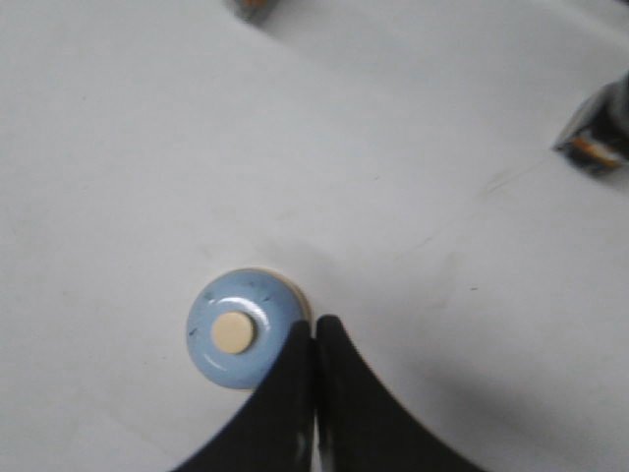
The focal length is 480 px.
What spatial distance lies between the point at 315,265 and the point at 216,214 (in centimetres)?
6.3

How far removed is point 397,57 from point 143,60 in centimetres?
14.9

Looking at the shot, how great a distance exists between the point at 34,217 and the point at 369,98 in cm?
20.3

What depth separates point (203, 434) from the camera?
0.260 m

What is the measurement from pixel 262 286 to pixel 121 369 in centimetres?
9.9

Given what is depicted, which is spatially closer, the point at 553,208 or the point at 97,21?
the point at 553,208

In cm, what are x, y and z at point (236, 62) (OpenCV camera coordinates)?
(-4.4, -9.5, 28.5)

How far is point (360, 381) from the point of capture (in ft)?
0.277

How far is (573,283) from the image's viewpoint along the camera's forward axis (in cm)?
26.0

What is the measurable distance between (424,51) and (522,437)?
0.706 feet

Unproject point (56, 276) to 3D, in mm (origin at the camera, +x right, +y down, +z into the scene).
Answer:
(-144, 29, 275)

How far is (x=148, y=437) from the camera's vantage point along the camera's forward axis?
26.1 cm

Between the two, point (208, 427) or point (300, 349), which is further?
point (208, 427)

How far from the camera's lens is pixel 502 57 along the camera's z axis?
27.6cm

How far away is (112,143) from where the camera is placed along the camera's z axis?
11.15 inches

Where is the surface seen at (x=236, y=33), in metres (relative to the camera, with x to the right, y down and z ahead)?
(-0.044, -0.112, 0.287)

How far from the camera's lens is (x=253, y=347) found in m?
0.229

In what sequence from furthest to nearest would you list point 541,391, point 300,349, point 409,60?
point 409,60 > point 541,391 > point 300,349

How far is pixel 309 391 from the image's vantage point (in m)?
0.085

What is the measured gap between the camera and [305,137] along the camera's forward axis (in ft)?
0.909

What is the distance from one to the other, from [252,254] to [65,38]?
6.78 inches

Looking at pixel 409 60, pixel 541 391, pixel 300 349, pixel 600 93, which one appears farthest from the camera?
pixel 409 60

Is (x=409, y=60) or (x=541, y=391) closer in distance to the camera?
(x=541, y=391)
